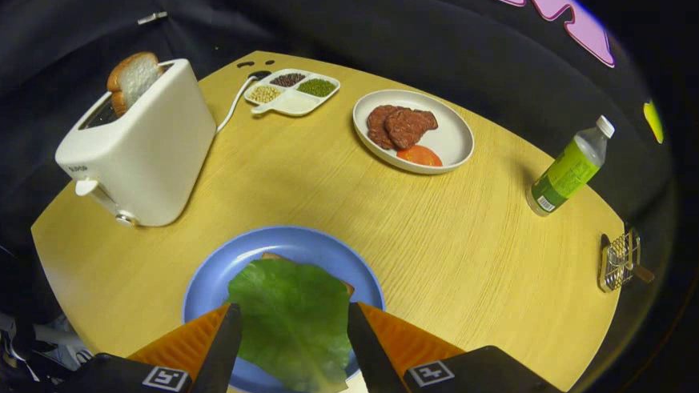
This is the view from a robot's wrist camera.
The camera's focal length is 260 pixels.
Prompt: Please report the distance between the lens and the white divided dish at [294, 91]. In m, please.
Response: Somewhere near 0.452 m.

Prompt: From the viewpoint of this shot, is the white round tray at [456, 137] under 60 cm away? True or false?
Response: true

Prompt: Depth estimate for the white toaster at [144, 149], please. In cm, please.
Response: 20.4 cm from the camera.

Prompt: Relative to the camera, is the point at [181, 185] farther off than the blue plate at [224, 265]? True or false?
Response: true

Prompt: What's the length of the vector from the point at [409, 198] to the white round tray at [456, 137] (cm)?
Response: Around 17.4 cm, point to point.

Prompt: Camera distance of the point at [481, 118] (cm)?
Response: Around 48.8 cm.

